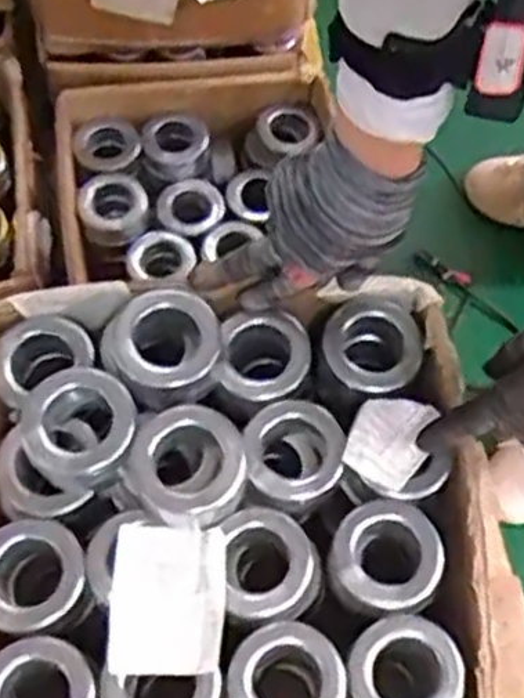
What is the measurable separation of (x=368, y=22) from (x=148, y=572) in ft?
1.148

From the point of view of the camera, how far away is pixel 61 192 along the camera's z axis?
125.5 centimetres

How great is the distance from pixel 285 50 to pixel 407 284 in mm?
630

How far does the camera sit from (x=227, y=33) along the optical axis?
117.6cm

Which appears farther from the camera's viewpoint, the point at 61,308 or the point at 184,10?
the point at 184,10

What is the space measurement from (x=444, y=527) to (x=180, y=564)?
0.562ft

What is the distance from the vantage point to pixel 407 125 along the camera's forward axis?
52.7cm

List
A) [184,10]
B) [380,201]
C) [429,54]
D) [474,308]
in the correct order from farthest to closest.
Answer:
[474,308]
[184,10]
[380,201]
[429,54]

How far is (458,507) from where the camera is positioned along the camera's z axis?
616 mm

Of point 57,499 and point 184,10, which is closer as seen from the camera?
point 57,499

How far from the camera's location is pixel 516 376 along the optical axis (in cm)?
57.4

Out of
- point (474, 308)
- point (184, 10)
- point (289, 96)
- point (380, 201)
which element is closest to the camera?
point (380, 201)

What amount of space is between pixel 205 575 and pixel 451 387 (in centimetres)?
20.7

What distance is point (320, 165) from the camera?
1.945 ft

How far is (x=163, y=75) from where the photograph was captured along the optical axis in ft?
3.945

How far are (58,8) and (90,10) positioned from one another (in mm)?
35

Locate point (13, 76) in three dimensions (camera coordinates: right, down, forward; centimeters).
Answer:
(-30.5, -33.5, 120.6)

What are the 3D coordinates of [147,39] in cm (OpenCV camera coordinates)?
(-13.4, -36.6, 115.2)

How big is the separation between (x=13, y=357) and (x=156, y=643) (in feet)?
0.722

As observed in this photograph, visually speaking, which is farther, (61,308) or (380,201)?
(61,308)

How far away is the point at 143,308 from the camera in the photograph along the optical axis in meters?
0.627

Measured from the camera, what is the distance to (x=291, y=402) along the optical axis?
2.112 ft

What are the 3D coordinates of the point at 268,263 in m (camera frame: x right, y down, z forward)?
(0.005, -0.058, 0.652)
